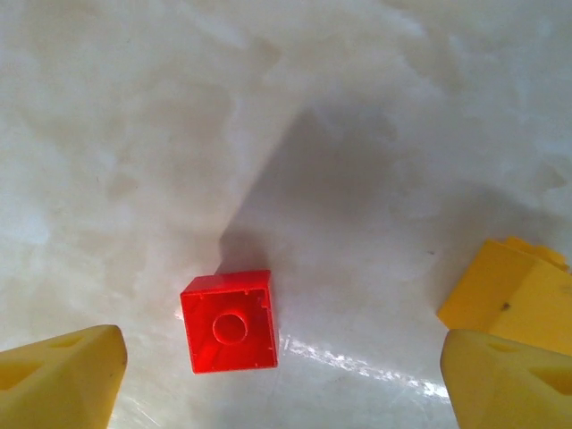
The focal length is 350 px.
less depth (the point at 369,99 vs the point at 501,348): the point at 501,348
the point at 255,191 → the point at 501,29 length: 11 cm
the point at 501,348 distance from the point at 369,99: 10 cm
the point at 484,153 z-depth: 14 cm
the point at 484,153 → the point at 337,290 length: 8 cm
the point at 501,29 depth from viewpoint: 13 cm
